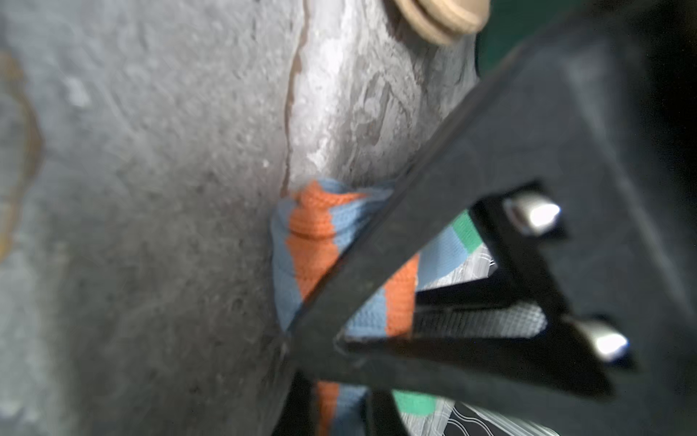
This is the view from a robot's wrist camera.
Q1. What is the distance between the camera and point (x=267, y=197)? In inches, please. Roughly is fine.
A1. 3 inches or so.

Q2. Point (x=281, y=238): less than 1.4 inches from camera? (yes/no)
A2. no

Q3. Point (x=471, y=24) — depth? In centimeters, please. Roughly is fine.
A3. Somewhere near 9 centimeters.

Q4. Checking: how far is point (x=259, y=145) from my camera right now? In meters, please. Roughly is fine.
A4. Roughly 0.06 meters.

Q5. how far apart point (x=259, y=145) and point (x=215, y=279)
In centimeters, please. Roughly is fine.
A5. Looks like 3 centimeters.

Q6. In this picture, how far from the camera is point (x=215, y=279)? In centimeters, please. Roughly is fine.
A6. That's 6 centimeters.

